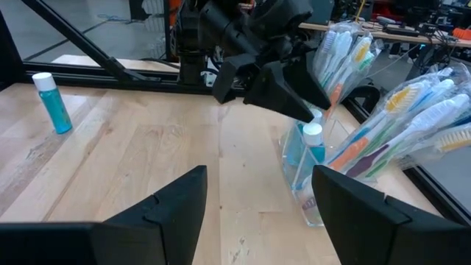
How far do I need to slide sideways to line up with the blue bottle at (49, 95)? Answer in a sentence.
For the fingers to line up with the blue bottle at (49, 95), the hand should shift 11.1 in to the left.
How far do I need to slide sideways to line up with the cap at (43, 79)? Answer in a sentence.
For the fingers to line up with the cap at (43, 79), the hand should shift 11.1 in to the left.
Based on the wrist camera, what up or down move of the end effector aligns it with the cap at (43, 79)? Answer in a sentence.
In the eye-in-hand camera, the up/down gap between the gripper's aim and the cap at (43, 79) is 0.4 in up.
How far does the TCP still need to travel forward to reach the level of the cap at (43, 79)? Answer in a sentence.
The forward distance from the fingertips along the approach axis to the cap at (43, 79) is 9.3 in.
How far should I advance the hand so its fingertips are level with the blue bottle at (49, 95)? Answer in a sentence.
The fingertips would come level with the blue bottle at (49, 95) after a forward move of 9.5 in.
